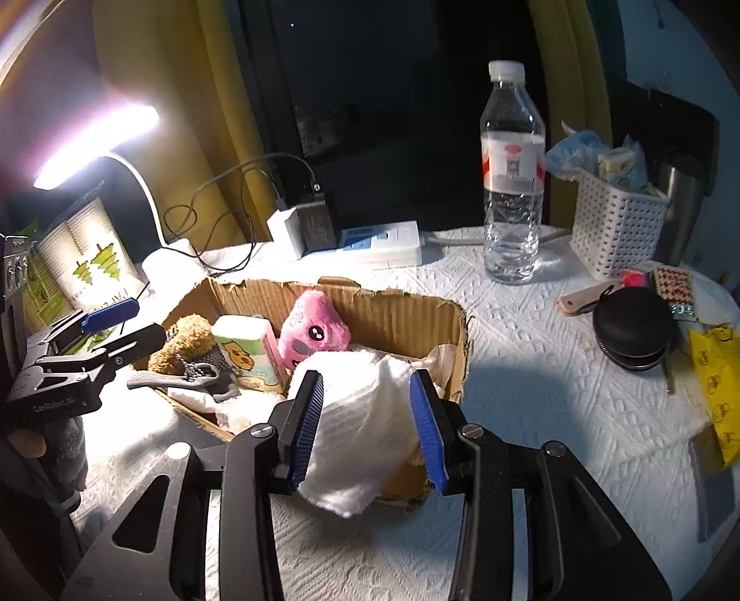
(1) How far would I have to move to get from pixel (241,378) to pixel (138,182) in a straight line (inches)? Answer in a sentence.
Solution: The Euclidean distance from pixel (241,378) to pixel (138,182) measures 20.8 inches.
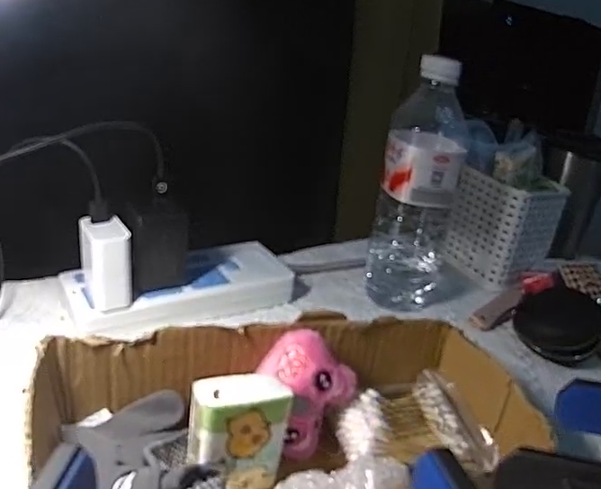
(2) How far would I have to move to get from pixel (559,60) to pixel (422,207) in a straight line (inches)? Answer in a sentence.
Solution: The Euclidean distance from pixel (559,60) to pixel (422,207) measures 63.2 inches.
